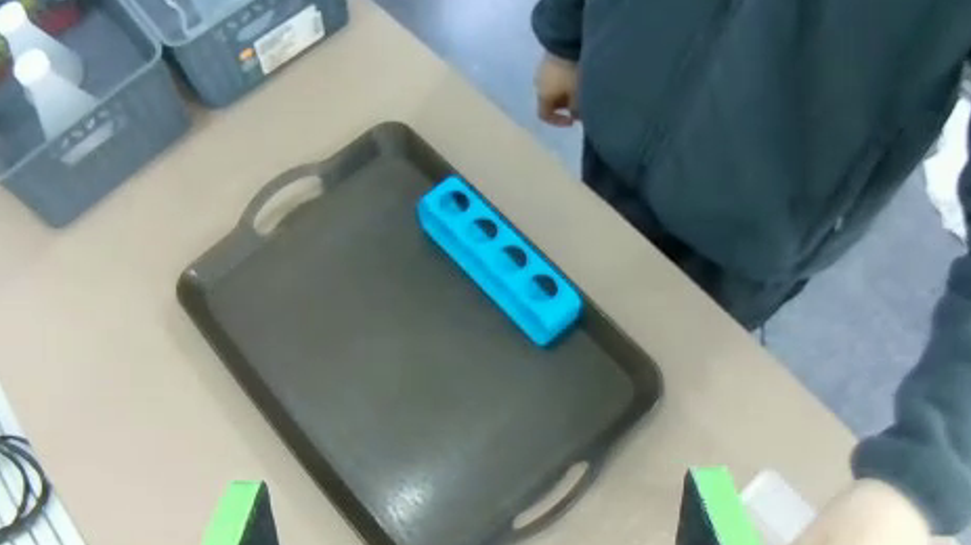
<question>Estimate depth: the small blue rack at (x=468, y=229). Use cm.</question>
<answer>Maybe 67.3 centimeters.</answer>
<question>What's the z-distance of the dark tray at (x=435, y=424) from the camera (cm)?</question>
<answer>65.8 centimeters from the camera.</answer>
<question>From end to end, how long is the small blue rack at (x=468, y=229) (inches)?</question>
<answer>About 6.9 inches, I think.</answer>
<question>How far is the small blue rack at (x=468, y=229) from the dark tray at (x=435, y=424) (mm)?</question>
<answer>The distance is about 174 millimeters.</answer>
